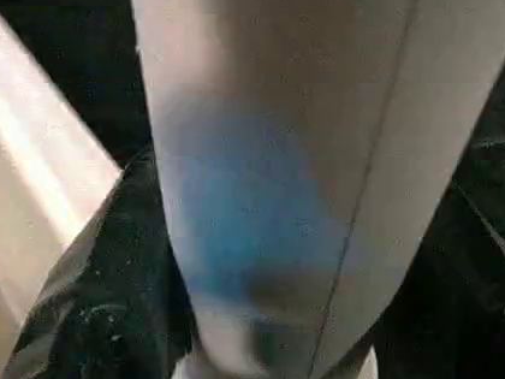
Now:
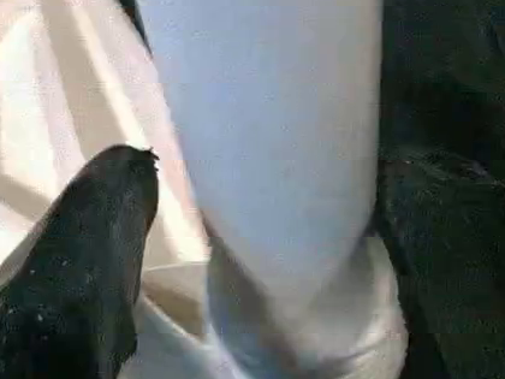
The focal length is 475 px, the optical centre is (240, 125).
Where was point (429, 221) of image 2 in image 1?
on the gripper
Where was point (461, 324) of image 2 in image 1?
on the gripper
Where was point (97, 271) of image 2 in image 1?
on the gripper
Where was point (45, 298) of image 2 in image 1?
on the gripper
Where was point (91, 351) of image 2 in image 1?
on the gripper
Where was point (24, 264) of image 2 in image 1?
on the gripper
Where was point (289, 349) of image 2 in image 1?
out of view
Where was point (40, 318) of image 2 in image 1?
on the gripper
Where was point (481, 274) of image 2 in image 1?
on the gripper
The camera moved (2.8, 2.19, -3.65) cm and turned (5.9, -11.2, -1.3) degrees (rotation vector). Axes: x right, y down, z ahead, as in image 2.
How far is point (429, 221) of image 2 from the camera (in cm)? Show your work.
In image 1: it moves with the camera, so can't triangulate
Estimated depth ≈ 8.0 cm
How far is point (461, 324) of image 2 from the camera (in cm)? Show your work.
In image 1: it moves with the camera, so can't triangulate
Estimated depth ≈ 7.2 cm
